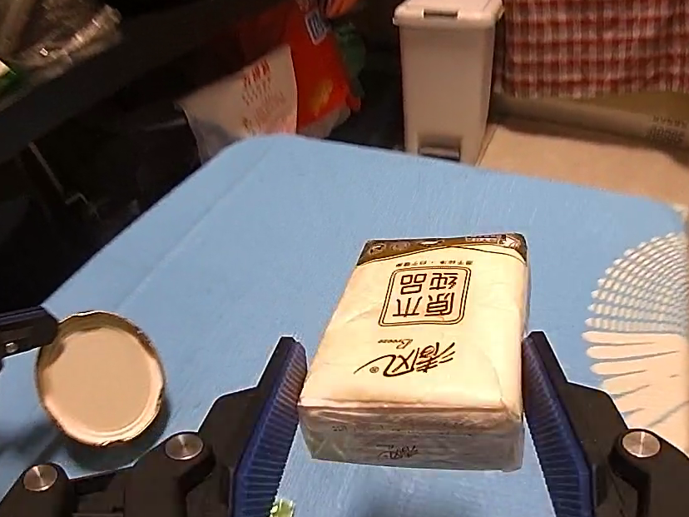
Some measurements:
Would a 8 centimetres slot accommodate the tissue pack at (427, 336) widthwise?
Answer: yes
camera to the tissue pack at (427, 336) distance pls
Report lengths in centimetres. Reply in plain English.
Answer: The z-distance from the camera to the tissue pack at (427, 336) is 12.0 centimetres.
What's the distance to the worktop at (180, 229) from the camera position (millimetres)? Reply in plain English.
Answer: From the lens, the worktop at (180, 229) is about 417 millimetres away.
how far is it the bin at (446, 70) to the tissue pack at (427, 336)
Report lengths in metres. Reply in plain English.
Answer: The vector from the bin at (446, 70) to the tissue pack at (427, 336) has a length of 0.927 metres.
